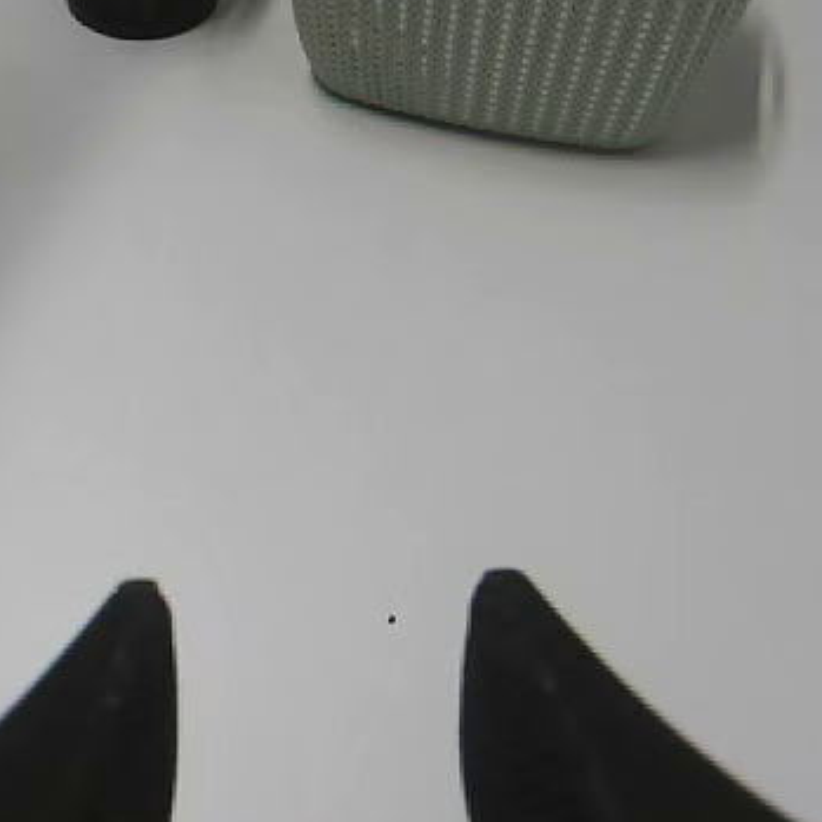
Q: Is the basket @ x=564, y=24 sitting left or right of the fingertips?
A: Right.
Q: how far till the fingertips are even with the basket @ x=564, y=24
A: 37.6 cm.
